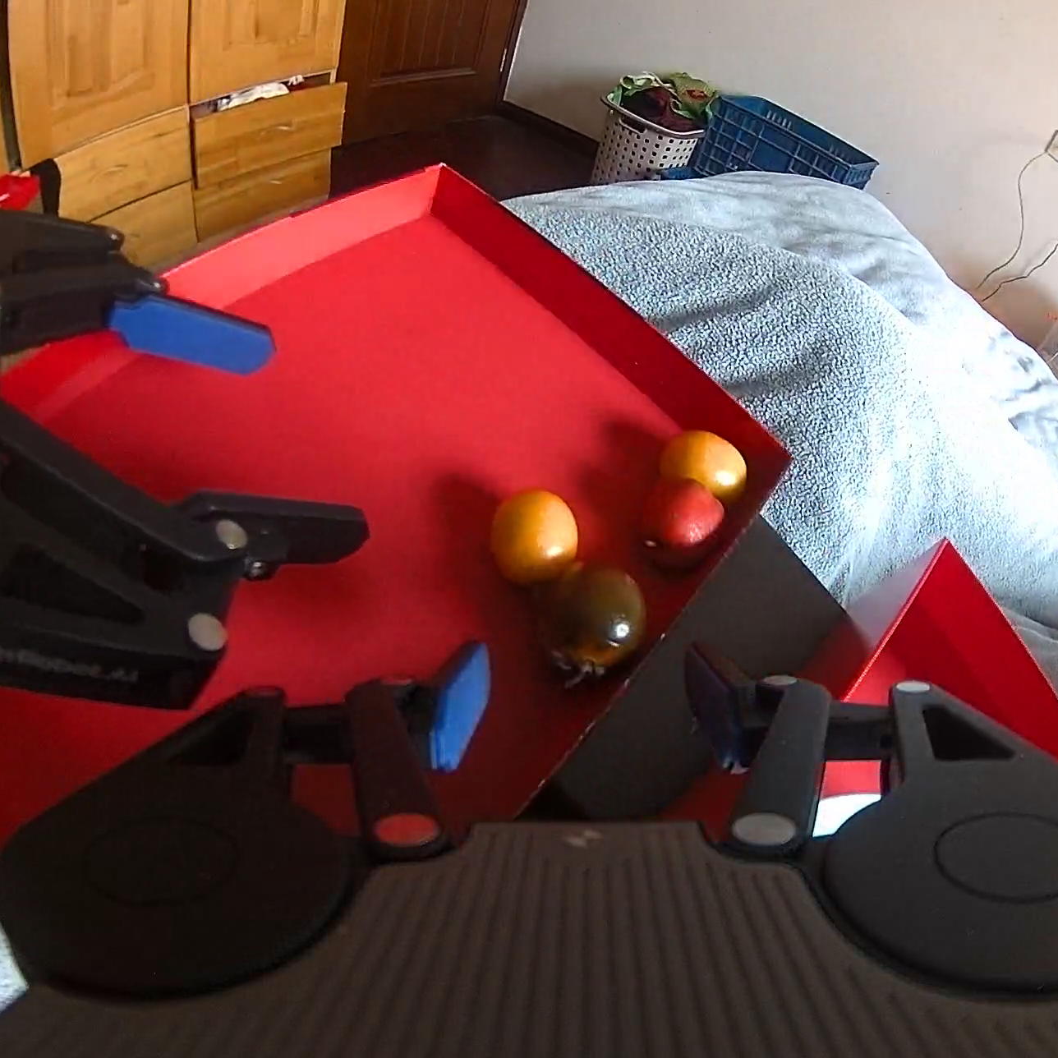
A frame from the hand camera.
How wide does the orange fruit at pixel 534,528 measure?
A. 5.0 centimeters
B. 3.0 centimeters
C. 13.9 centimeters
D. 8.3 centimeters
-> B
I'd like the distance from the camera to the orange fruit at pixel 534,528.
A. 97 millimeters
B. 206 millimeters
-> B
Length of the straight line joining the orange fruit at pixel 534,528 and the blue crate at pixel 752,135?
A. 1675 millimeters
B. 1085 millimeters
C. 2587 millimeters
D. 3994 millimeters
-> A
